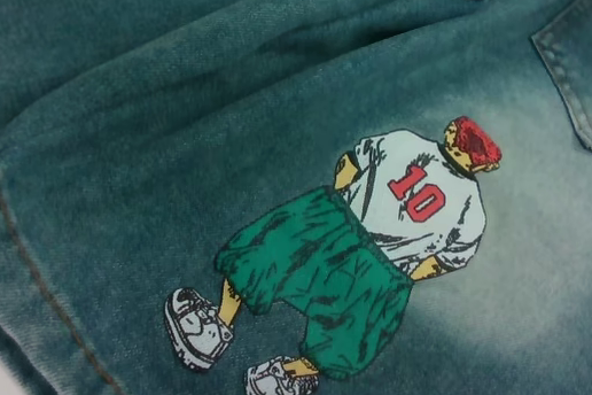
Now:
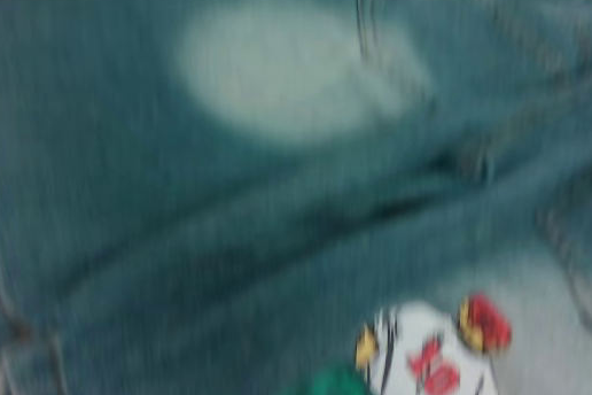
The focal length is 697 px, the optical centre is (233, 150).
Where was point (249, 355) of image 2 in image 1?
[220, 184]
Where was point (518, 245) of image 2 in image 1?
[511, 67]
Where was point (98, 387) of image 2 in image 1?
[51, 219]
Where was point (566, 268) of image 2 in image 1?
[562, 89]
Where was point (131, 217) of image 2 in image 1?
[83, 43]
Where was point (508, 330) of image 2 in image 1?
[498, 153]
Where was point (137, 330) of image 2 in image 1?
[93, 159]
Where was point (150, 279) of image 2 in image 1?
[105, 105]
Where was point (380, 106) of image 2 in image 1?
out of view
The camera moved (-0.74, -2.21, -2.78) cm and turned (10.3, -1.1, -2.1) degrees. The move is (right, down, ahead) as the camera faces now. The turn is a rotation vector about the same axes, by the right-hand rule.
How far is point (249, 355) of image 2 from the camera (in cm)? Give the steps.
Same point in image 1: (220, 184)
Lens distortion: small
Without the rotation = (220, 184) rotated by (-10.3, 1.1, 2.1) degrees = (230, 312)
Parallax in y = 312 − 355 = -43 px
Pixels from centre = 312 − 150 = 162 px
Depth = (focal length × move down − pixels from centre × move ahead) ÷ parallax = (697 × (-2.21) − 162 × (-2.78)) ÷ (-43) = (-1540.37 − (-450.36)) ÷ (-43) = -1090.01 ÷ (-43) = 25.3 cm
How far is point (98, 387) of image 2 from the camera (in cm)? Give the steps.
Same point in image 1: (51, 219)
Lens distortion: small
Without the rotation = (51, 219) rotated by (-10.3, 1.1, 2.1) degrees = (55, 342)
Parallax in y = 342 − 387 = -45 px
Pixels from centre = 342 − 150 = 192 px
Depth = (focal length × move down − pixels from centre × move ahead) ÷ parallax = (697 × (-2.21) − 192 × (-2.78)) ÷ (-45) = (-1540.37 − (-533.76)) ÷ (-45) = -1006.61 ÷ (-45) = 22.4 cm
